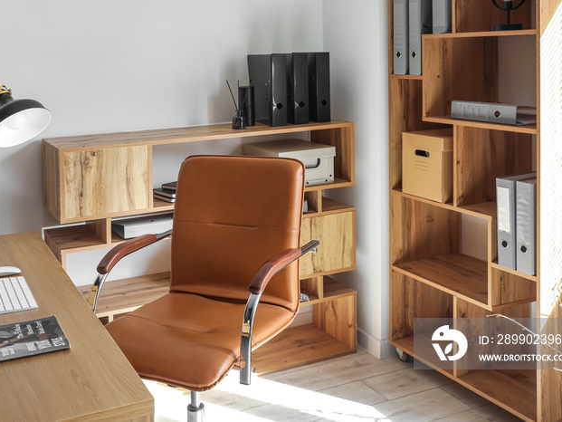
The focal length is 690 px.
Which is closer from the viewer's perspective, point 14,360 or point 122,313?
point 14,360

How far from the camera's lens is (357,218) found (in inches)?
137

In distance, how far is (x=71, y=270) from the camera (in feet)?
10.6

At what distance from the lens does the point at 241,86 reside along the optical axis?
11.1 feet

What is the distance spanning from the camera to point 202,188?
2.59 meters

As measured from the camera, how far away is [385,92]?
3199 millimetres

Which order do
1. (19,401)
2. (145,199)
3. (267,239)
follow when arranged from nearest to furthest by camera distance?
(19,401) < (267,239) < (145,199)

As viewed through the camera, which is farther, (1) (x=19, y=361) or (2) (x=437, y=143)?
(2) (x=437, y=143)

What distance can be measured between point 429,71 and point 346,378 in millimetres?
1442

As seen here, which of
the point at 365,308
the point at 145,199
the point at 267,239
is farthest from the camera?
the point at 365,308

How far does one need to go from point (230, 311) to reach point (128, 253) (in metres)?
0.42

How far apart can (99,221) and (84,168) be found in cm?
29

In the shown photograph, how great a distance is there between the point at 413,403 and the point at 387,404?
0.11m

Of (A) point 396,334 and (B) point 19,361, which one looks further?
(A) point 396,334

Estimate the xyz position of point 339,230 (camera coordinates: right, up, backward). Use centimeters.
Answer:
(29, -10, -338)

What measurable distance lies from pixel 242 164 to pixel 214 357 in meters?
0.77

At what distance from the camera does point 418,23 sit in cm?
295

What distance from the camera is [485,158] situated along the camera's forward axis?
2918mm

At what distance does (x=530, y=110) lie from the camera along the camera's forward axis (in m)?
2.52

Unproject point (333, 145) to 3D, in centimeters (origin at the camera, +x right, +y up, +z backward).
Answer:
(27, 33, -348)

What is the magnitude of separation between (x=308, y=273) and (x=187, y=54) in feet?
3.93

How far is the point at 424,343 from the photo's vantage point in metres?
3.34

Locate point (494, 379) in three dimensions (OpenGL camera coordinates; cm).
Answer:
(92, -73, -298)
